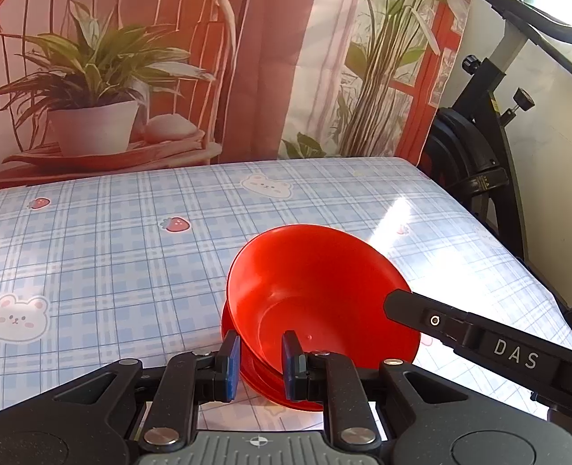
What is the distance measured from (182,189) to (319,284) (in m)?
0.247

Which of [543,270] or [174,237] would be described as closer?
[174,237]

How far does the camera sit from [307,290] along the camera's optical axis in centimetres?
21.5

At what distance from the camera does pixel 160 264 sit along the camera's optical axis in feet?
0.973

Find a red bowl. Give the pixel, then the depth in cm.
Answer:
(311, 287), 21.5 cm

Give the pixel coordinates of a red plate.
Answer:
[266, 392]

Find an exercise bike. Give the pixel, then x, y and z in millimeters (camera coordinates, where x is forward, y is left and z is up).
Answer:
[485, 148], at (707, -497, 214)

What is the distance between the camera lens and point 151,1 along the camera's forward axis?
0.347 metres

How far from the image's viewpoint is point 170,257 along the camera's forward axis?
0.306 metres

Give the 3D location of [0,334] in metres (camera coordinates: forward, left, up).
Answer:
(0.194, 0.239, -0.081)

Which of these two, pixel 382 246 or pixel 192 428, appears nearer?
pixel 192 428

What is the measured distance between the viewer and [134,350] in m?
0.225

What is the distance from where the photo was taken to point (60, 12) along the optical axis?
0.292 meters

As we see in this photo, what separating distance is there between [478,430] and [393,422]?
2.5 cm

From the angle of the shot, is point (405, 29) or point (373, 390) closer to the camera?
point (373, 390)

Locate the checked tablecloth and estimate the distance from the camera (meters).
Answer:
[96, 260], 0.281 meters

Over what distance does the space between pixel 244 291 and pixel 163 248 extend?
0.533 ft

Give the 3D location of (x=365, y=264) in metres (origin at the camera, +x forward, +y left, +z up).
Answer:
(0.209, -0.051, -0.020)

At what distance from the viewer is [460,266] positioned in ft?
1.279

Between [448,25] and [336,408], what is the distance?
0.775 meters

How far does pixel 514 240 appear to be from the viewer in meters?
0.671
